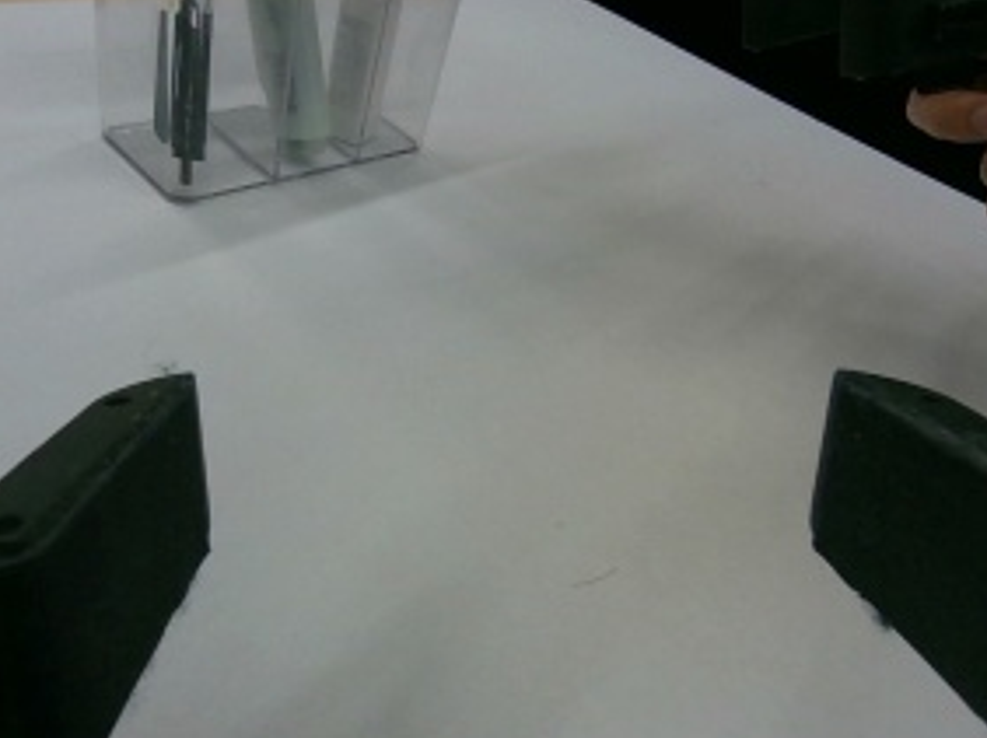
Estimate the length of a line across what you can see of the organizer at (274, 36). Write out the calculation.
Real size ≈ 13.1 cm
Edges: (99, 69), (439, 69)
Size in pixels = 439 − 99 = 340 px
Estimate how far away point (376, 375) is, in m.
0.233
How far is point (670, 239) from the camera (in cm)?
35.1
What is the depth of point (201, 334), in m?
0.227
